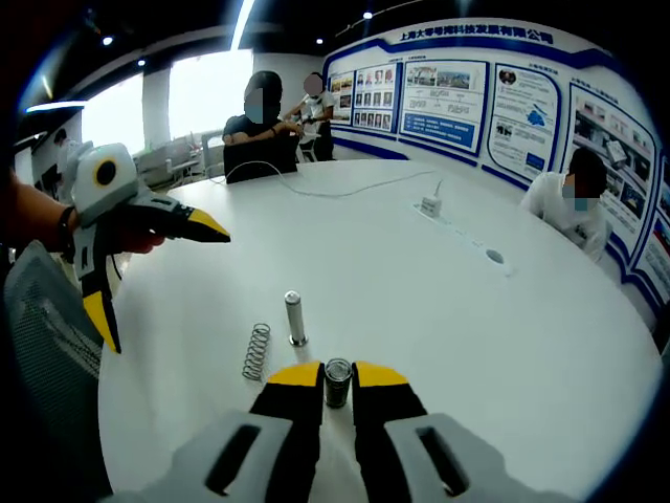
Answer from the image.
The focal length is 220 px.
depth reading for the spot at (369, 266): 28.4 cm.
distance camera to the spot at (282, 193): 49.2 cm.
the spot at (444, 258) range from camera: 31.1 cm.
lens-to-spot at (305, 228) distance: 35.6 cm.
